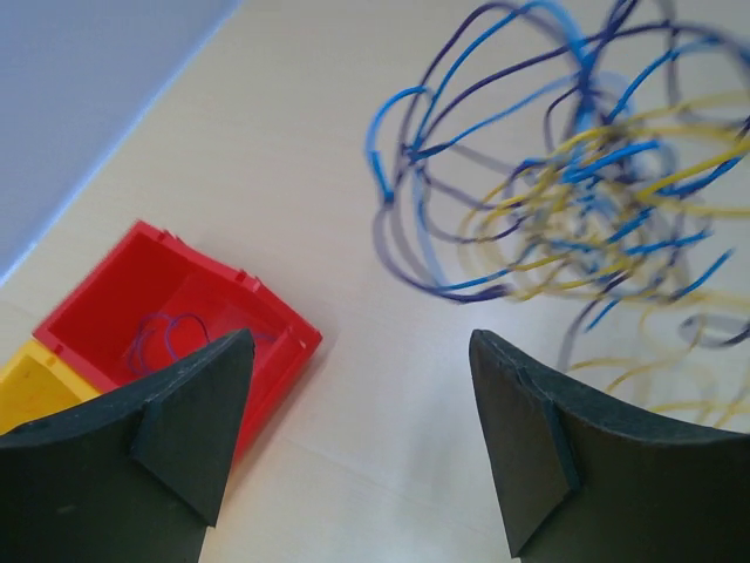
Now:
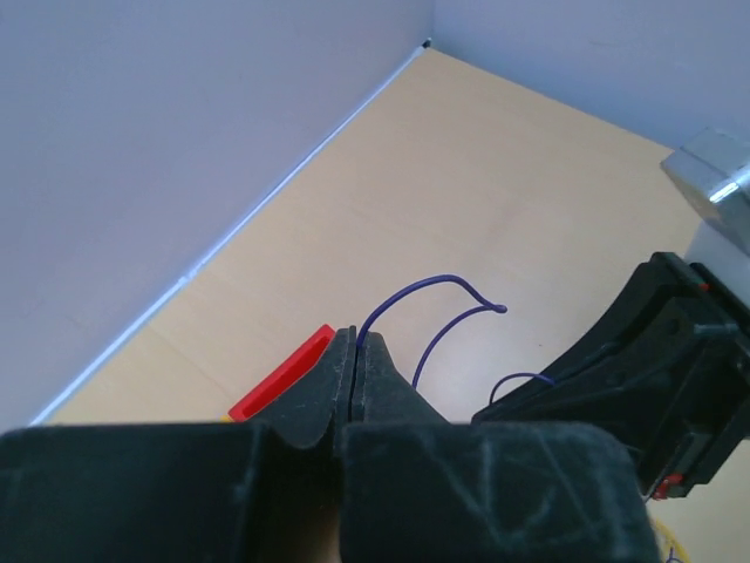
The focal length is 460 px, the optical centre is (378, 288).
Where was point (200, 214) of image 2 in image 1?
[23, 164]
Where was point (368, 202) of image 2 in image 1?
[216, 119]
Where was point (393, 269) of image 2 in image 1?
[244, 172]
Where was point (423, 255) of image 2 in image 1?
[275, 150]
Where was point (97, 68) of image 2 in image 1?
out of view
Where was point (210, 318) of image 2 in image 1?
[59, 271]
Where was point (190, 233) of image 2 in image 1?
[18, 188]
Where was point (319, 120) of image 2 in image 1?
[150, 53]
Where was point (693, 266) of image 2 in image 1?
moved
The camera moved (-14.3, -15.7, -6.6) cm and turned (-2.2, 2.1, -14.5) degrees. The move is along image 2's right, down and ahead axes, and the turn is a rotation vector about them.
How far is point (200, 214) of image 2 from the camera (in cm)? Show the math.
Match in image 1: (23, 164)
Lens distortion: small
With the camera's turn undone = (23, 164) rotated by (2.2, -2.1, 14.5) degrees = (37, 50)
Disparity in y = 50 − 214 = -164 px
Pixels from centre = 50 − 288 = -238 px
Depth = (focal length × move down − pixels from centre × move ahead) ÷ disparity = (460 × (-15.7) − (-238) × (-6.6)) ÷ (-164) = (-7222 − 1570.8) ÷ (-164) = -8792.8 ÷ (-164) = 53.6 cm
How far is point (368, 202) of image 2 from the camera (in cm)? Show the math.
Match in image 1: (216, 119)
Lens distortion: small
With the camera's turn undone = (216, 119) rotated by (2.2, -2.1, 14.5) degrees = (246, 58)
Disparity in y = 58 − 202 = -144 px
Pixels from centre = 58 − 288 = -230 px
Depth = (focal length × move down − pixels from centre × move ahead) ÷ disparity = (460 × (-15.7) − (-230) × (-6.6)) ÷ (-144) = (-7222 − 1518) ÷ (-144) = -8740 ÷ (-144) = 60.7 cm
